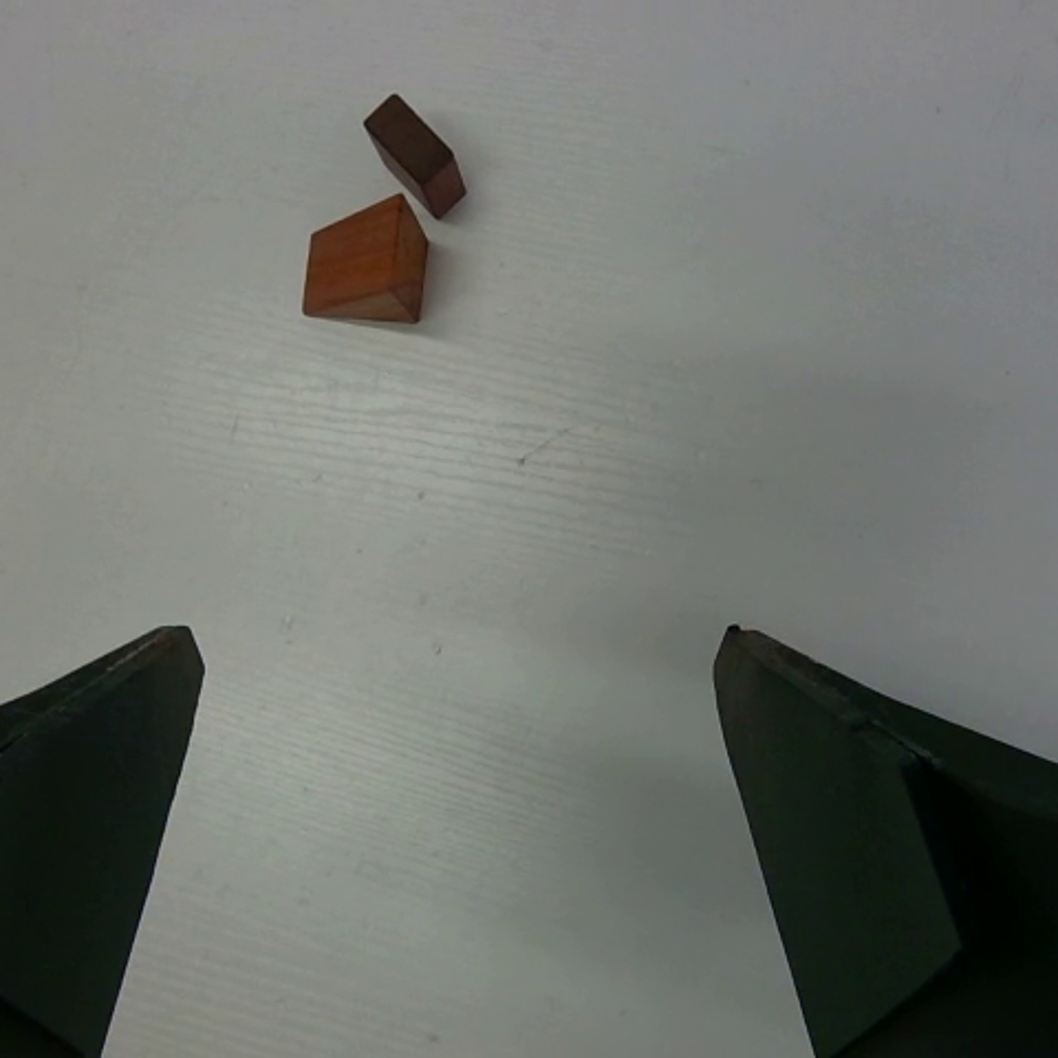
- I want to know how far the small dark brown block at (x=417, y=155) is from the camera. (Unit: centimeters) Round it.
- Around 27 centimeters.
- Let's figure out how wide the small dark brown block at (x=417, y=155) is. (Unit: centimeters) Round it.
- Around 2 centimeters.
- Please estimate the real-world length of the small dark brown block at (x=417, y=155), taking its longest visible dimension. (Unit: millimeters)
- Around 39 millimeters.
